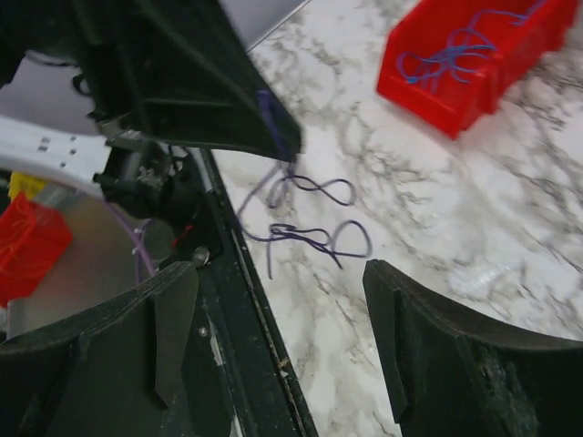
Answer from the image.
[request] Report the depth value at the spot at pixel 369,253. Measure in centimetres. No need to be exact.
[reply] ~39 centimetres
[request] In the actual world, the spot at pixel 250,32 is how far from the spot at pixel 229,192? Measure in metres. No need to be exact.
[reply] ~0.33 metres
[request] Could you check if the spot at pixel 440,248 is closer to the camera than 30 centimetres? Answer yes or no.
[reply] no
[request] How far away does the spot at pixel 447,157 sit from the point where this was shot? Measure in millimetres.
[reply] ~383 millimetres
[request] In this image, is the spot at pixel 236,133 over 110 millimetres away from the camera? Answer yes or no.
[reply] yes
